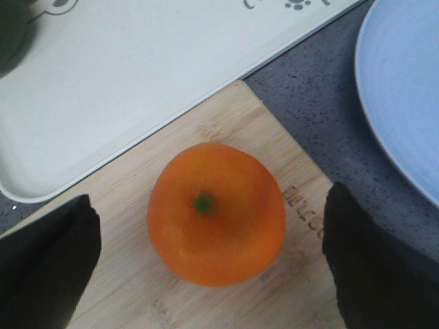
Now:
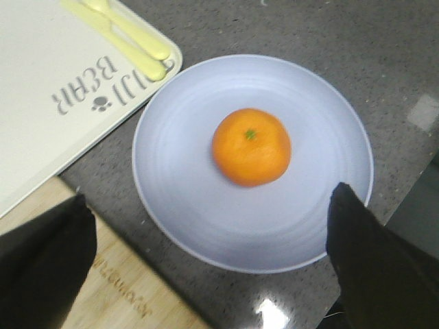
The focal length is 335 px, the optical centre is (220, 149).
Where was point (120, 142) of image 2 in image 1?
[318, 52]
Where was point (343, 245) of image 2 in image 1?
on the gripper
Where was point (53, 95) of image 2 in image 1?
out of view
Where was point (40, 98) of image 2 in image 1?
out of view
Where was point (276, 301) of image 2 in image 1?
out of view
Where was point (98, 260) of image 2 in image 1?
[292, 192]
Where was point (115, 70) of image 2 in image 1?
out of view
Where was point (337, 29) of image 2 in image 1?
out of view
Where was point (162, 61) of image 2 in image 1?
out of view
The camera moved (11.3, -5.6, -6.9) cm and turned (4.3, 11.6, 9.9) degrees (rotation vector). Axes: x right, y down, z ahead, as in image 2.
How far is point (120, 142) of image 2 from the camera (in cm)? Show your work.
Match in image 1: (318, 52)
Lens distortion: small
Without the rotation = (318, 52) rotated by (-4.3, -11.6, -9.9) degrees = (232, 72)
Shift in x = 232 - 120 = 112 px
Pixels from centre = 232 - 220 = 12 px
Depth = (focal length * move right - pixels from centre * move ahead) / shift = (335 * 11.3 - 12 * (-6.9)) / 112 = (3785.5 - (-82.8)) / 112 = 3868.3 / 112 = 34.5 cm
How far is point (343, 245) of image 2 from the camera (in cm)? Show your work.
Match in image 1: it moves with the camera, so can't triangulate
Depth by eye ~ 9.3 cm
